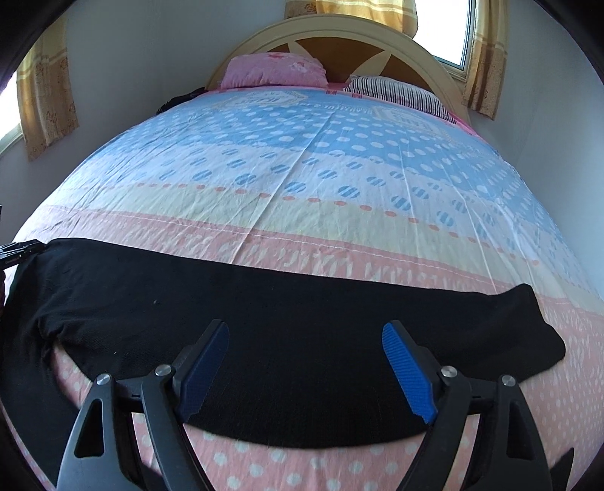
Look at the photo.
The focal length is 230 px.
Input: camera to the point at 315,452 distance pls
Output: I'd estimate 0.109m.
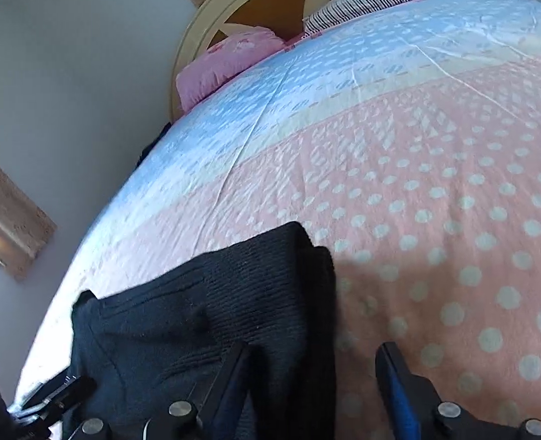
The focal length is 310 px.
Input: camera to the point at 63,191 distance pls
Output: I'd estimate 1.598m.
